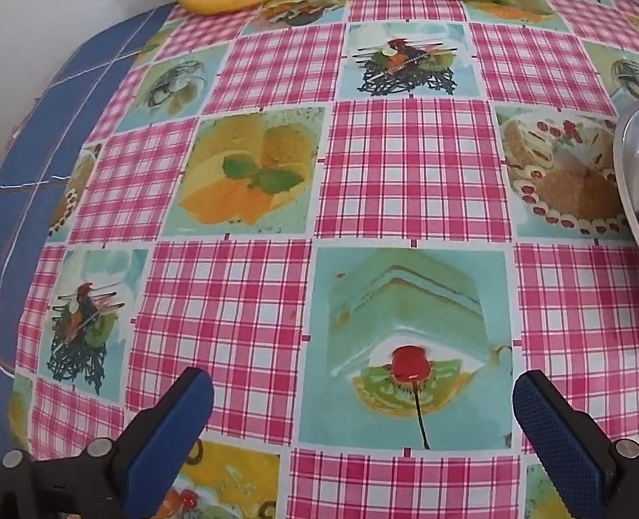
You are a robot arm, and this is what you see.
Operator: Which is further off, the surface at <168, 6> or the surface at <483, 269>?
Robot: That would be the surface at <168, 6>.
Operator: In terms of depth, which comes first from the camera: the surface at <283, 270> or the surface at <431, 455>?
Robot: The closer one is the surface at <431, 455>.
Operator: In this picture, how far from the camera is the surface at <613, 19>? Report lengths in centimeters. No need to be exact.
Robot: 26 cm from the camera.
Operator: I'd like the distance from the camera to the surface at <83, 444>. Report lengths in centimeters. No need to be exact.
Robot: The depth is 20 cm.
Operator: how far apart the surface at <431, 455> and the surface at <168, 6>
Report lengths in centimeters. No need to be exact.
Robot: Estimated: 69 cm.
